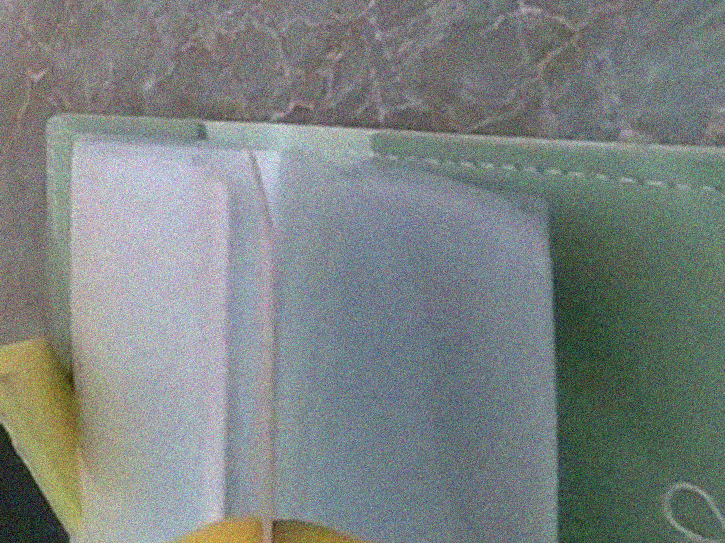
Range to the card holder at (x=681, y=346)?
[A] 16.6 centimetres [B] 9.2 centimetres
[B]
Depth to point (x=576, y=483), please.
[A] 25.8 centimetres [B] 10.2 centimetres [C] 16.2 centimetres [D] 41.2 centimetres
[B]
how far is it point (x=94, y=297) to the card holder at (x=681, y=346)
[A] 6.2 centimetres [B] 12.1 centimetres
[B]
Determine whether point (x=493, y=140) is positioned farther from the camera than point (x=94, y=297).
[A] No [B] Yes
[A]
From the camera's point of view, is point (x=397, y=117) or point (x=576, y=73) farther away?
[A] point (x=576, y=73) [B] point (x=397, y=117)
[B]
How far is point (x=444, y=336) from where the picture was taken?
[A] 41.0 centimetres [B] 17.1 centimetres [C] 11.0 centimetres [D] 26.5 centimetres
[C]
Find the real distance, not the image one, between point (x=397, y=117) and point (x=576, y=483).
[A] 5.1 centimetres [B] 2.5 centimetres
[A]
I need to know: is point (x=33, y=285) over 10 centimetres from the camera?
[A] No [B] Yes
[B]
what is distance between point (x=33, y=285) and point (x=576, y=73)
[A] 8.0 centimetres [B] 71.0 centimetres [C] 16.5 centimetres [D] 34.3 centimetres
[C]
